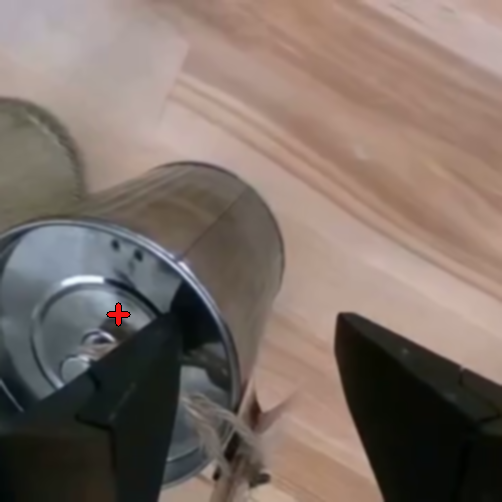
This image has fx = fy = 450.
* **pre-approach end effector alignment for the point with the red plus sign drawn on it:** Left by 3.7 cm, then up by 0.1 cm.
